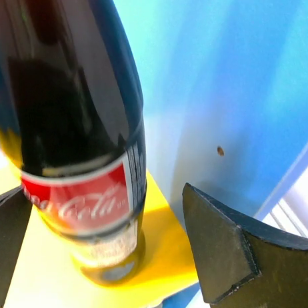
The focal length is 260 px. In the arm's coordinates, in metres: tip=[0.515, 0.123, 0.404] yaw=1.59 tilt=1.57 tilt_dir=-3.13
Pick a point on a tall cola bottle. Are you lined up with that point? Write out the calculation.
Tall cola bottle: pixel (77, 133)
Going straight down, the gripper lands at: (122, 259)
Error right in the picture ≈ 0.000 m
Error up in the picture ≈ -0.020 m, ignoring height (the point only appears above the landing spot because of the viewpoint)
Picture right, in the arm's axes = (cos(yaw), sin(yaw)) = (cos(1.59), sin(1.59)) = (-0.019, 1.000)
Picture up, in the arm's axes = (-sin(yaw), cos(yaw)) = (-1.000, -0.019)
Move = error right * picture right + error up * picture up = 0.000 * (-0.019, 1.000) + (-0.020) * (-1.000, -0.019) = (0.020, 0.000) m
Target = tip + move = (0.515, 0.123) + (0.020, 0.000) = (0.535, 0.123) m
Distance to move = sqrt(0.020^2 + 0.000^2) = 0.02000 m
Lined up (within 0.02 m)? 0.02000 >= 0.02, so no
